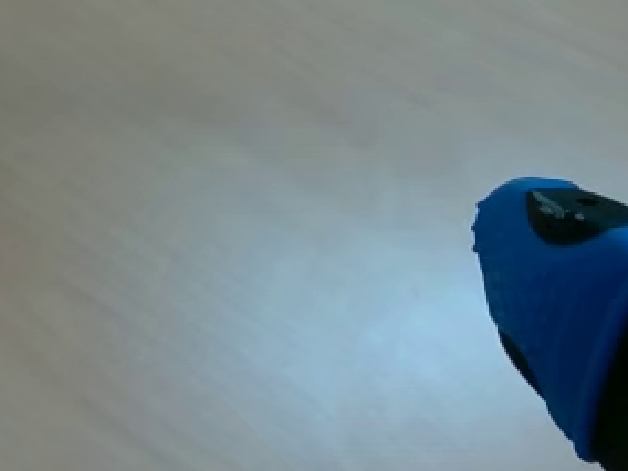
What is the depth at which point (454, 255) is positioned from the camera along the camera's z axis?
1.092 ft

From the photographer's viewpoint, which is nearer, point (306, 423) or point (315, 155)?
point (306, 423)

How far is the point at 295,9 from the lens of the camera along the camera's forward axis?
0.354 m

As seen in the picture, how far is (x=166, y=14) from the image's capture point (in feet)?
1.108

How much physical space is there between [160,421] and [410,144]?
0.144m

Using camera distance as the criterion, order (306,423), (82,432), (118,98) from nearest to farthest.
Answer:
(82,432) < (306,423) < (118,98)

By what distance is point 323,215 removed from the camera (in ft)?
1.063

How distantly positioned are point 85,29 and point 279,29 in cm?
7.8

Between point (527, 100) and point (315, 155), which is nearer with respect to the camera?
point (315, 155)

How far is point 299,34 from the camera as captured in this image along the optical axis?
350 millimetres

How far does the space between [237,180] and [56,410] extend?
0.105 meters

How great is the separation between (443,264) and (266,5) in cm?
12.6

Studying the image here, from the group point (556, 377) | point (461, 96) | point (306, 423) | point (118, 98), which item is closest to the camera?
point (556, 377)

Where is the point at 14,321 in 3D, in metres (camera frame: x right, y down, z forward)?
(-0.100, 0.029, 0.280)

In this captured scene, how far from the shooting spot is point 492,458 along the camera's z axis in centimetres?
30.8

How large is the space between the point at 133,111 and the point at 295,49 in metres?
0.072

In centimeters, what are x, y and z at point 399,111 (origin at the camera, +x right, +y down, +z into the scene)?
(3.3, -5.0, 34.9)

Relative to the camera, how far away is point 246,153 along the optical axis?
32.5 centimetres

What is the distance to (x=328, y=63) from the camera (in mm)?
349

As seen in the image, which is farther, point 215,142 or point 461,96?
point 461,96

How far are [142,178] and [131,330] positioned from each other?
5.7cm

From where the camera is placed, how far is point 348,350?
0.308 metres

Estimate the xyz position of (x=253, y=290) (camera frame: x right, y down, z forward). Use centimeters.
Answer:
(-2.2, 1.9, 30.6)
